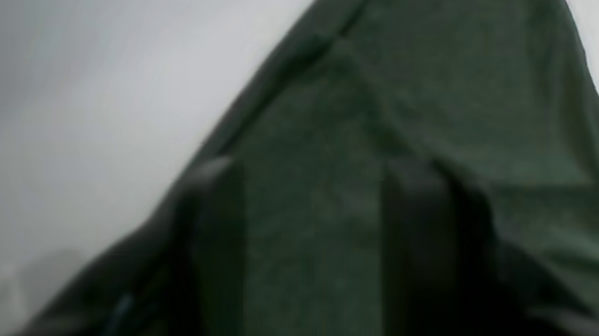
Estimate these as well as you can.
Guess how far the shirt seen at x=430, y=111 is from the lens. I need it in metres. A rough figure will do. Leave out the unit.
0.28
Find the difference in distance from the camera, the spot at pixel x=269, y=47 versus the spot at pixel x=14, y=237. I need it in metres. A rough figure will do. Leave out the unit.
0.04
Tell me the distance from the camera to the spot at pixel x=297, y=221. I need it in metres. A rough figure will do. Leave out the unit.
0.25
